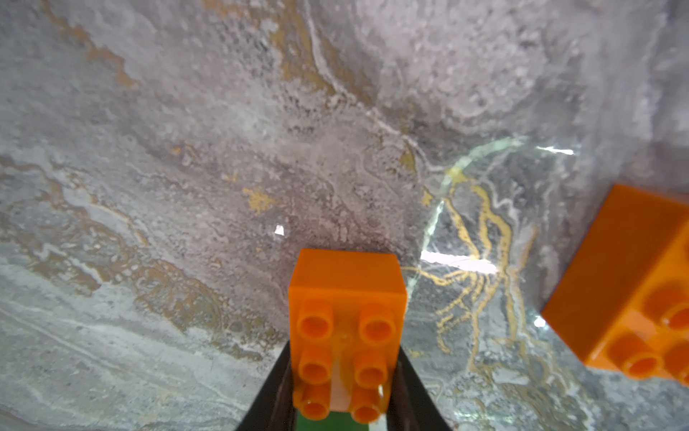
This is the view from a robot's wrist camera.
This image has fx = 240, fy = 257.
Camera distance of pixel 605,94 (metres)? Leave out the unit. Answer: 0.062
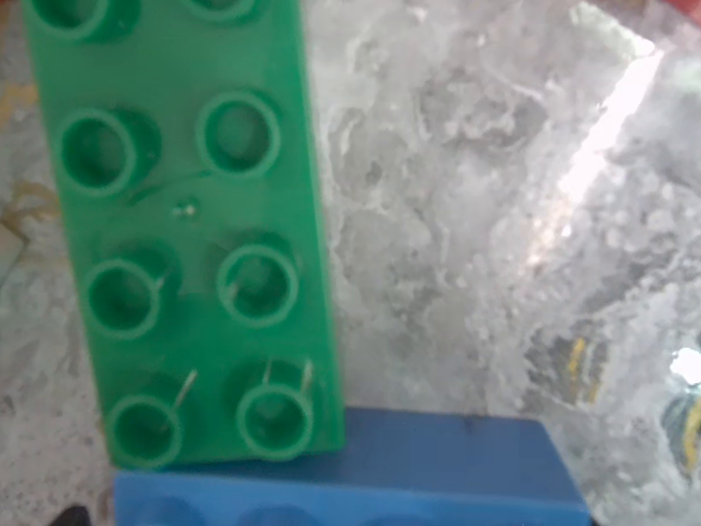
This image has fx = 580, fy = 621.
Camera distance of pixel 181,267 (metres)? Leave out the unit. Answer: 0.070
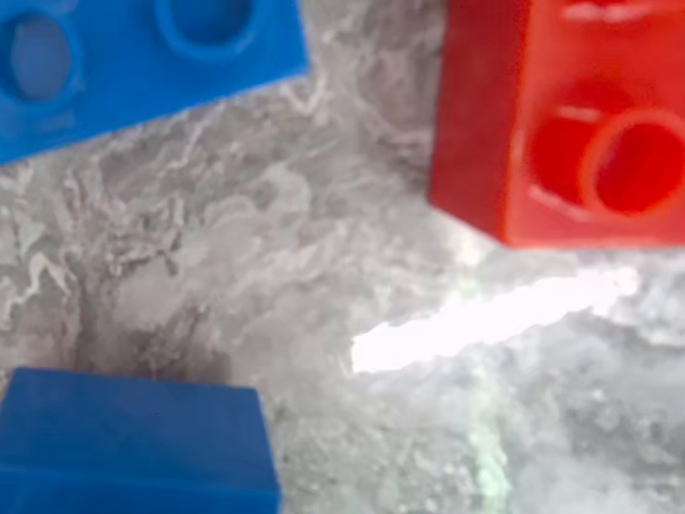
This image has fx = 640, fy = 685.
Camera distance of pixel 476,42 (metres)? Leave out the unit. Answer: 0.075
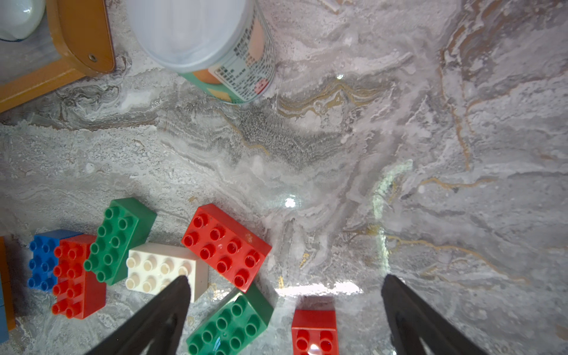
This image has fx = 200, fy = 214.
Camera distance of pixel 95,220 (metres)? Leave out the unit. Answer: 0.199
